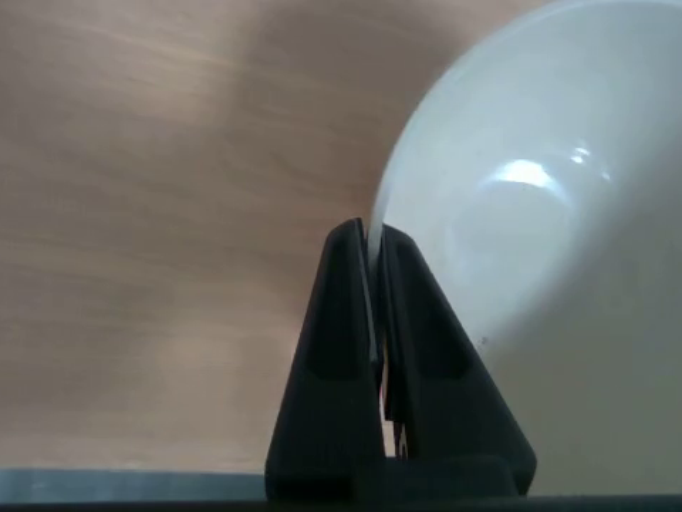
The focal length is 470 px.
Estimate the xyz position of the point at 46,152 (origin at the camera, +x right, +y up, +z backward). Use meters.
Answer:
(-0.093, 0.032, -0.144)

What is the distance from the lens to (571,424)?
0.507 ft

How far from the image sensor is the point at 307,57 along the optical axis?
0.18m

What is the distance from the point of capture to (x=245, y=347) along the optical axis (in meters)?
0.15

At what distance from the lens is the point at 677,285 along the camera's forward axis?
0.16 metres

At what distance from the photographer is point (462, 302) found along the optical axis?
0.549 ft

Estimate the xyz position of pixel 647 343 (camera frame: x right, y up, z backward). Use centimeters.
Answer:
(10.6, -3.0, -16.0)

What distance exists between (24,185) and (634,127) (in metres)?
0.19

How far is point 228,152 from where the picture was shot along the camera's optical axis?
16.4 centimetres

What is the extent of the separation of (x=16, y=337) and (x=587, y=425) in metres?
0.18

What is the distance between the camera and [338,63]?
0.19 meters

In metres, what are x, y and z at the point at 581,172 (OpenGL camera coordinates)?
(0.086, 0.030, -0.166)

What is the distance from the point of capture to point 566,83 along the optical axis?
0.14 metres

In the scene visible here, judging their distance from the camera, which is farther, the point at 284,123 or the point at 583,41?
the point at 284,123

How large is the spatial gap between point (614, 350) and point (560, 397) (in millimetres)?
26

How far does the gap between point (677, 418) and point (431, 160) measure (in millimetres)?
114

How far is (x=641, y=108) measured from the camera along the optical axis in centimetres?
14.6

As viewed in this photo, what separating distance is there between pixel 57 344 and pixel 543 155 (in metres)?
0.17

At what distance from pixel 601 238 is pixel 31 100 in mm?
201
